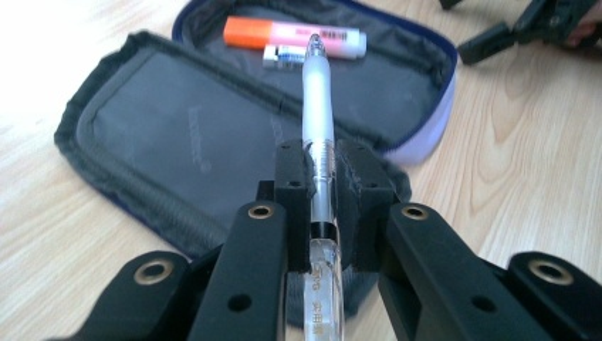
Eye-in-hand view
**If I'm looking through this camera, how far away is the small white eraser at (283, 56)? Roughly is fine. Say it as you would aloud.**
twenty-five centimetres

**How far away from the viewer does the silver pen at (315, 107) sit? Roughly is fine. Say it as you would aloud.**
thirteen centimetres

**Between the spot at (368, 130) and the orange highlighter at (284, 34), what's closest to the camera?**
the spot at (368, 130)

**Checking: how far is the spot at (496, 93) from my camera right now? Roughly is fine. Say it as you would aloud.**
twenty-seven centimetres

**Please report the distance between the lens and the spot at (112, 223). Roughly is fine. Say it as you would aloud.**
eighteen centimetres

